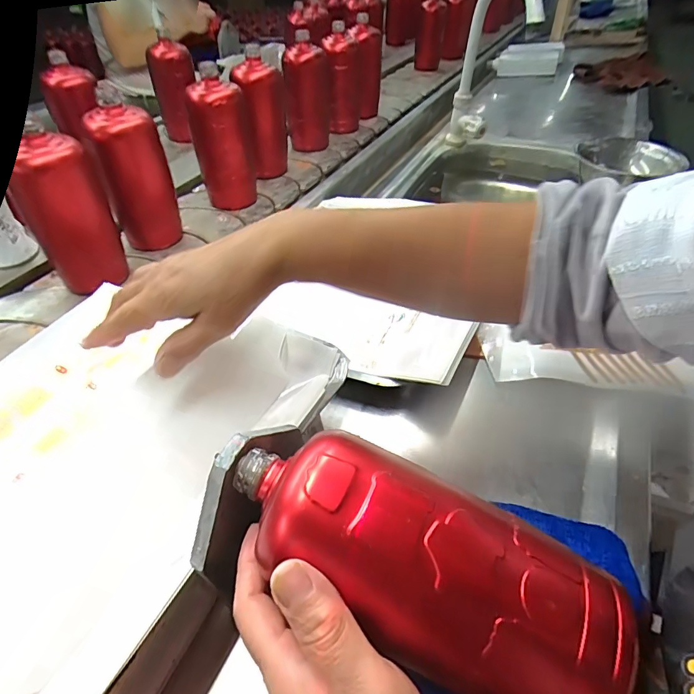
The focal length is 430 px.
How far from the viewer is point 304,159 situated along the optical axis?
0.853m

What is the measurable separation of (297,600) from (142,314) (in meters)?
0.201

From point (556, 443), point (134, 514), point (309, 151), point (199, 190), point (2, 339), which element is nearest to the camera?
point (134, 514)

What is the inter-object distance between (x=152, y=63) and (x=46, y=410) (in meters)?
0.803

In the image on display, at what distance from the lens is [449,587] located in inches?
7.27

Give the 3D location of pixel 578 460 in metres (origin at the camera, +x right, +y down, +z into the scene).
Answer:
(0.196, 0.096, 0.363)

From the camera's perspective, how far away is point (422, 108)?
111.8cm

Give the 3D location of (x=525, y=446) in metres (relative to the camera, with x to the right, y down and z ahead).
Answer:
(0.156, 0.087, 0.374)

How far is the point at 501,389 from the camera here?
0.411m

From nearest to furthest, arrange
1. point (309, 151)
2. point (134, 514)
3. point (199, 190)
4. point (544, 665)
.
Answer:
point (544, 665)
point (134, 514)
point (199, 190)
point (309, 151)

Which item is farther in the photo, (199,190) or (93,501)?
(199,190)

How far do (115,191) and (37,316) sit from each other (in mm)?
182

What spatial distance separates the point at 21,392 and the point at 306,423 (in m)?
0.252

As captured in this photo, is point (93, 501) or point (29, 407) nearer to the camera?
point (93, 501)

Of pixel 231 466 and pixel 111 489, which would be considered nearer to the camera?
pixel 231 466

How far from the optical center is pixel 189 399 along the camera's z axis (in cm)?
32.1

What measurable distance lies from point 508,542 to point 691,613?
92mm

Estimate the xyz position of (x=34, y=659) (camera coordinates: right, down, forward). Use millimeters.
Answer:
(-159, 159, 218)

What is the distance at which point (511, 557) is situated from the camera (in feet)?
0.616

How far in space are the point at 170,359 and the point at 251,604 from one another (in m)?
0.162

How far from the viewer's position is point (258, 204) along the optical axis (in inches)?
27.71

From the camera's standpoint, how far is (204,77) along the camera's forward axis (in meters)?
0.610

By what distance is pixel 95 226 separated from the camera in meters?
0.502
